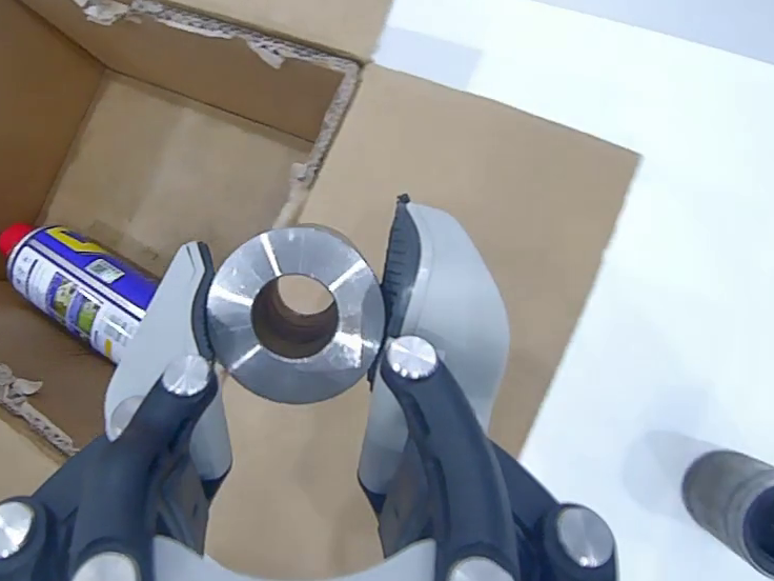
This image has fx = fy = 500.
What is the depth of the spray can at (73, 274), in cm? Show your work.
Physical size ≈ 6.3 cm
Edge pixels: (47, 315), (95, 243)
Size in the image = √((95 − 47)² + (315 − 243)²) = 87 px
Distance = focal length × physical size / size in the image = 500 × 6.3 / 87 = 36.2 cm
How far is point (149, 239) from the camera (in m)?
0.427
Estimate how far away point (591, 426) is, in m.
0.318
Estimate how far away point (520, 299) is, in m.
0.193
